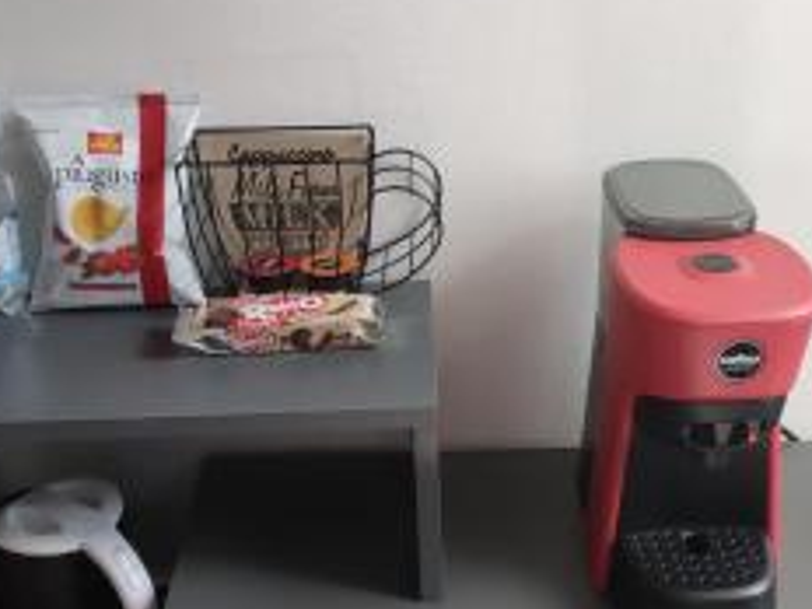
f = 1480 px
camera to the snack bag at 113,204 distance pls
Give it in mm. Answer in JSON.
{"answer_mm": 1013}

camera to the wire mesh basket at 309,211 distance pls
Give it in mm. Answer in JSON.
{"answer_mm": 1036}

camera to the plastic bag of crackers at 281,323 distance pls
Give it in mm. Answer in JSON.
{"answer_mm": 958}

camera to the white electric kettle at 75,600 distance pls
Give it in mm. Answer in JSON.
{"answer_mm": 932}

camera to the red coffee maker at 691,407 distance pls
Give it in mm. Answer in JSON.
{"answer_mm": 870}

